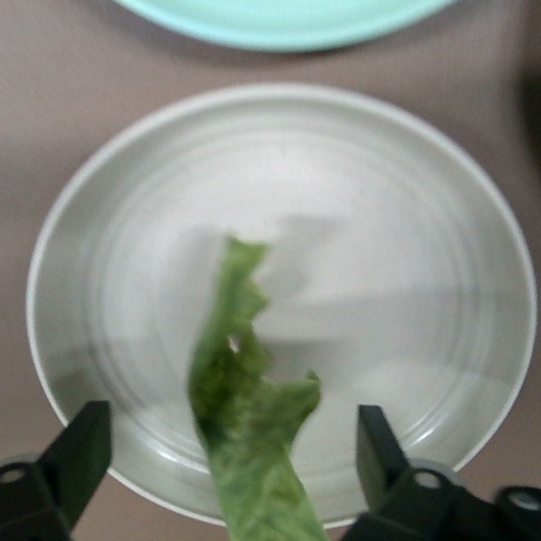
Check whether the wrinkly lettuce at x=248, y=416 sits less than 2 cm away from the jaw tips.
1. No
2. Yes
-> 2. Yes
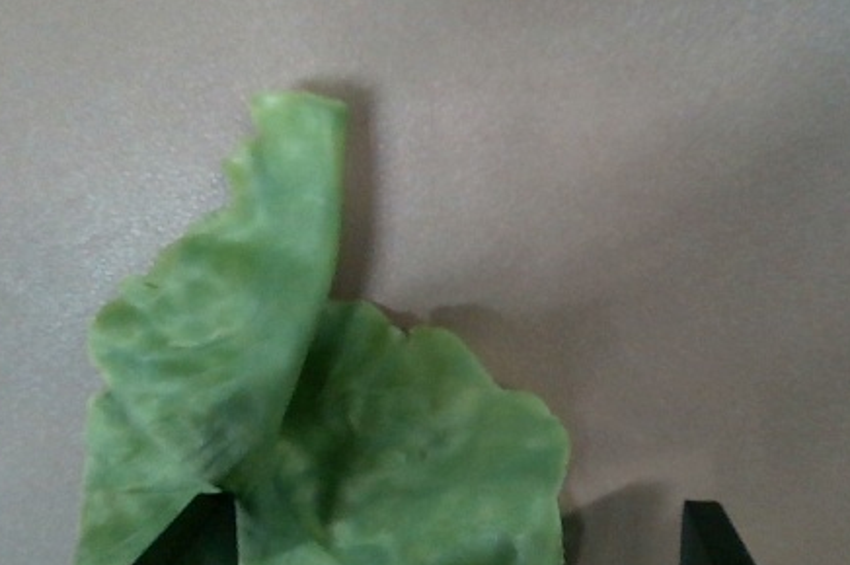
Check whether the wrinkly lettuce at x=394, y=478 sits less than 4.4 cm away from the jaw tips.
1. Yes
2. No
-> 1. Yes
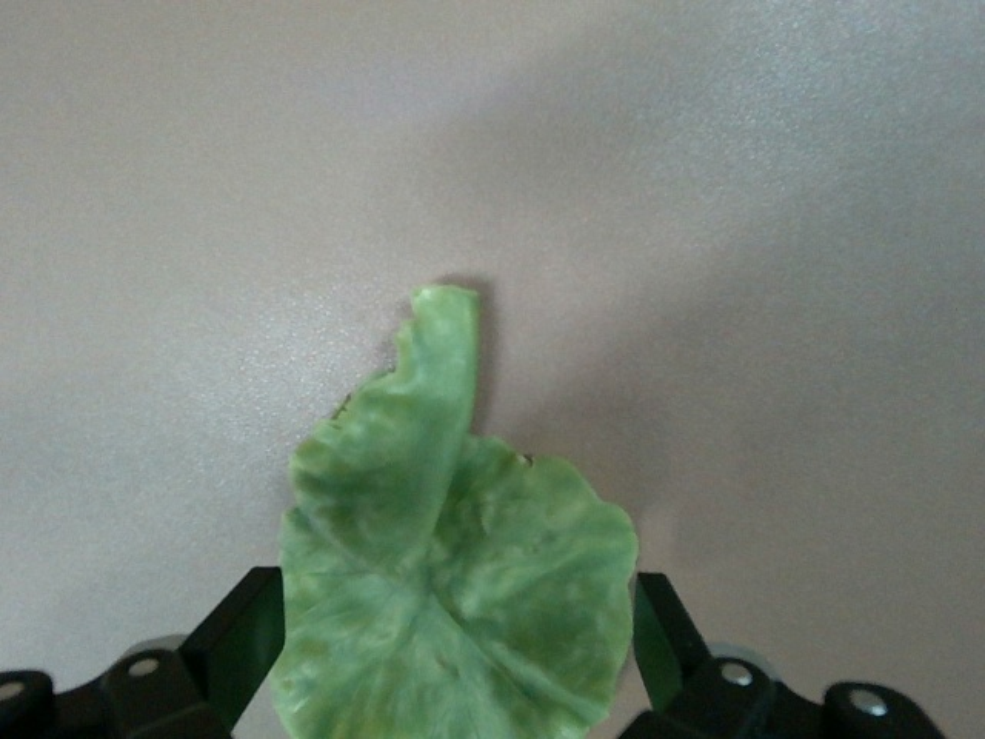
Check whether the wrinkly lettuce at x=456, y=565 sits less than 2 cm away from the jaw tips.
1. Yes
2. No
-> 1. Yes
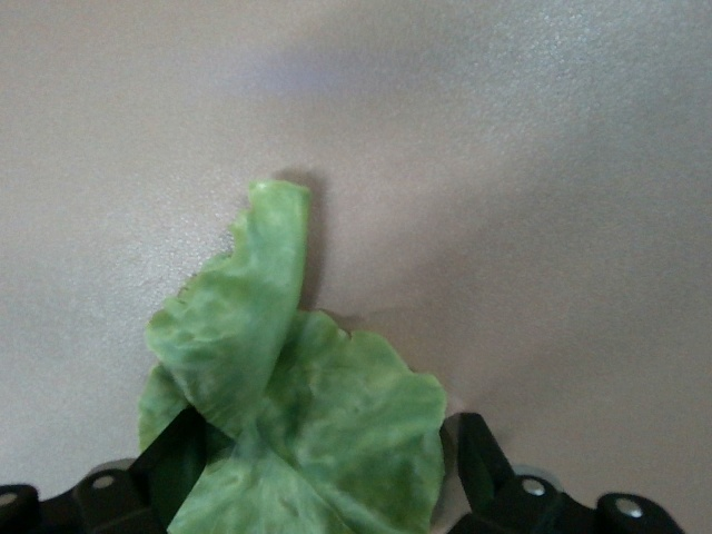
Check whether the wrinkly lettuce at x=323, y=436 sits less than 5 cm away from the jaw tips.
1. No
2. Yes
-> 2. Yes
